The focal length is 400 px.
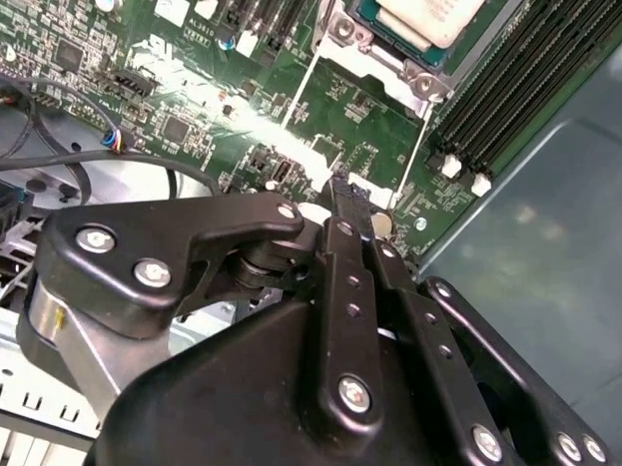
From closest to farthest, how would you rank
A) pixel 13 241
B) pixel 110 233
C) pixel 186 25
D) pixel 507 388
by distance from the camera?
pixel 110 233 < pixel 507 388 < pixel 186 25 < pixel 13 241

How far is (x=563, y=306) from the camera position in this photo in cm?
15.2

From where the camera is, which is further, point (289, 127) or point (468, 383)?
point (289, 127)

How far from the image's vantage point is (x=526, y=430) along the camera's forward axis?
86mm

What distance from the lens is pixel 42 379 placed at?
192 mm

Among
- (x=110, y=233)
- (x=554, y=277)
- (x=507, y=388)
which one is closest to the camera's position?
(x=110, y=233)

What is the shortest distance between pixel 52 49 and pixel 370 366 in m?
0.211

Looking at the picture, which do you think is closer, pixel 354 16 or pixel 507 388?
pixel 507 388

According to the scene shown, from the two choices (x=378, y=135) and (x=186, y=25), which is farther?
(x=378, y=135)

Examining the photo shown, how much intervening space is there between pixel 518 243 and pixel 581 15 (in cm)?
10.6

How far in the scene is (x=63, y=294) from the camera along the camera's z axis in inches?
2.70

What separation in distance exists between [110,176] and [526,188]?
23.3 cm

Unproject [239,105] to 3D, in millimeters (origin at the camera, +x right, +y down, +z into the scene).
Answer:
(-37, -65, 201)

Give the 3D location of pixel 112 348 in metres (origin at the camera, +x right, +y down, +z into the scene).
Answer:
(-0.034, 0.020, 0.067)

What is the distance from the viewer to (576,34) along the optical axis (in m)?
0.179

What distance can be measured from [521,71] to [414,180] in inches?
2.86

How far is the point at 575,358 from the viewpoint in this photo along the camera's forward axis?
0.453 feet

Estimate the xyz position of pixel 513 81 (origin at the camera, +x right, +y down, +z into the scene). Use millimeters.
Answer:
(98, -74, 191)

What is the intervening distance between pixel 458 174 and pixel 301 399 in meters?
0.169

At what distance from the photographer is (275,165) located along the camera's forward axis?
21.1 cm

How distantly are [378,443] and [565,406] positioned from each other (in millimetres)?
58

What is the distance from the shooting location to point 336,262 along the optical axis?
98 mm

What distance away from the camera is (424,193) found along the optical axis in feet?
0.742
